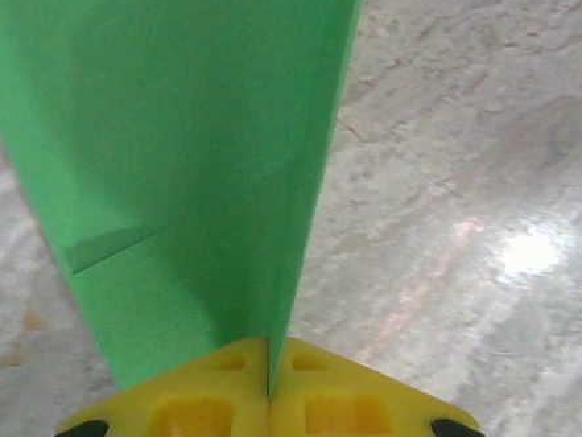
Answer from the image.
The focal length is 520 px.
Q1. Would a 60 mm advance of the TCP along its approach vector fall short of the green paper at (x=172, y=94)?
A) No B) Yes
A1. A

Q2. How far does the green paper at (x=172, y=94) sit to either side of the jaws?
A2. left: 1.9 cm

